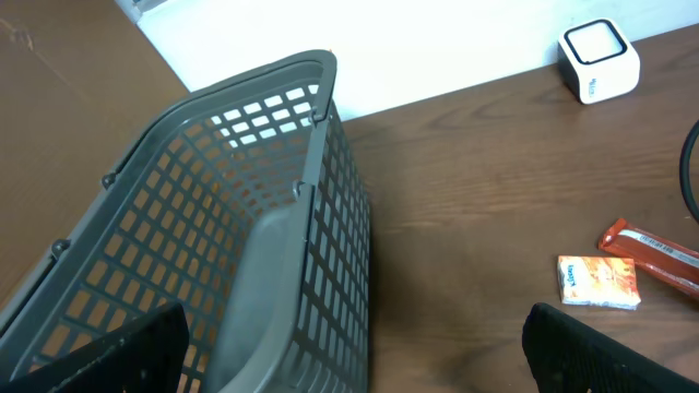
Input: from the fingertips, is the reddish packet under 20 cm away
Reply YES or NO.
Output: NO
